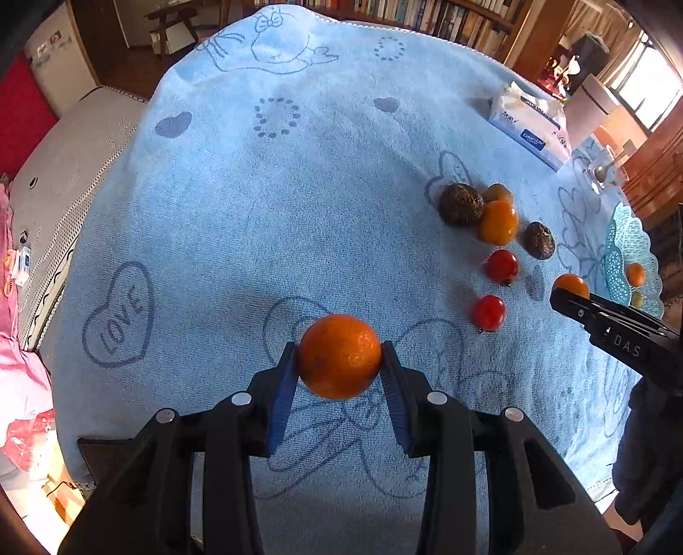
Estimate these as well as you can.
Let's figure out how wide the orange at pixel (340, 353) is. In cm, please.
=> That'd be about 3.5 centimeters.
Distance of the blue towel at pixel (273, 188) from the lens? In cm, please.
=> Its depth is about 20.2 centimeters.
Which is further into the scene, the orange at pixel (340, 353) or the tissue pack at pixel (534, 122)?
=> The tissue pack is deeper.
